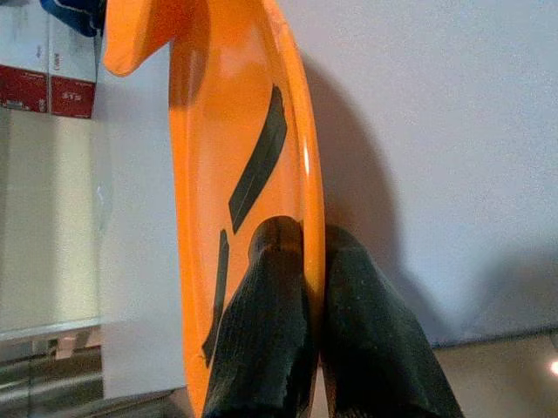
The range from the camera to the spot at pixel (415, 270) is 10 centimeters.
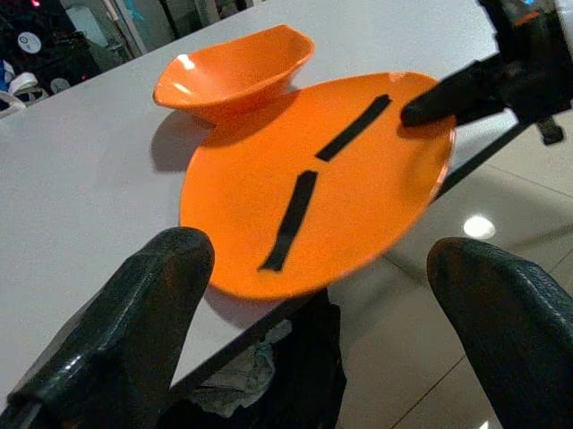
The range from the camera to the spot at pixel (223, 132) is 37 centimeters.
